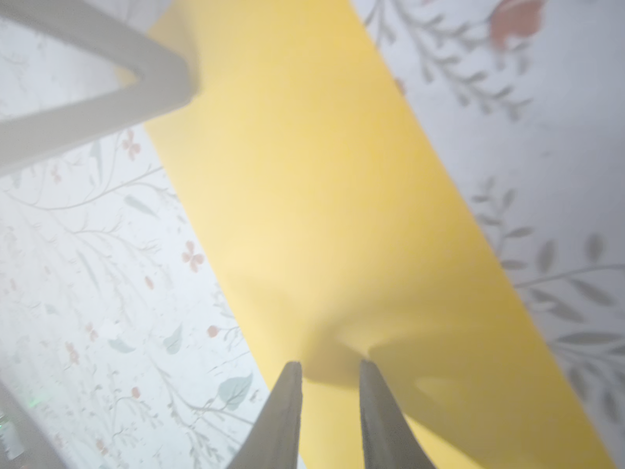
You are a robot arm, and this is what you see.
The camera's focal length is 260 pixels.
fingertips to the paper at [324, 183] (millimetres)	65
